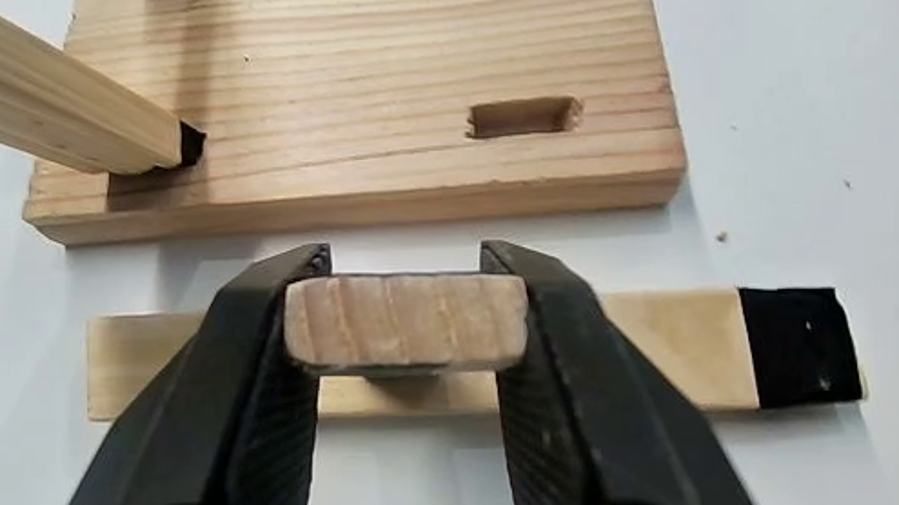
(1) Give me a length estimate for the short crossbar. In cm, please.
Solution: 3.2cm.
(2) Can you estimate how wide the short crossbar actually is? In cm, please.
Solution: 1.3cm.
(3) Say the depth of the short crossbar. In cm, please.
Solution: 7.1cm.
